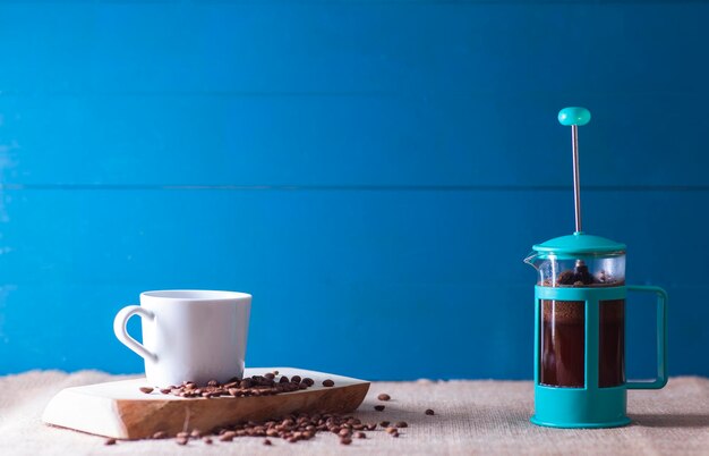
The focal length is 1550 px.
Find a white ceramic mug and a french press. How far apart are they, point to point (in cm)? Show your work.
White ceramic mug: pixel (189, 335), depth ≈ 129.3 cm
French press: pixel (586, 321), depth ≈ 129.6 cm
Difference across the image ≈ 33.1 cm
Depth difference = 129.6 - 129.3 = 0.3 cm
Straight-line distance = √(difference across the image² + depth difference²) = √(33.1² + 0.3²) = 33.1 cm
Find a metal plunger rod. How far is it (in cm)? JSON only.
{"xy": [574, 125], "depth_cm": 134.9}
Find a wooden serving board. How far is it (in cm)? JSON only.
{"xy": [198, 413], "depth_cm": 125.8}
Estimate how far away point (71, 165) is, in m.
1.64
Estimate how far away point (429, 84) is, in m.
1.63
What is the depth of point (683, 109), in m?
1.62
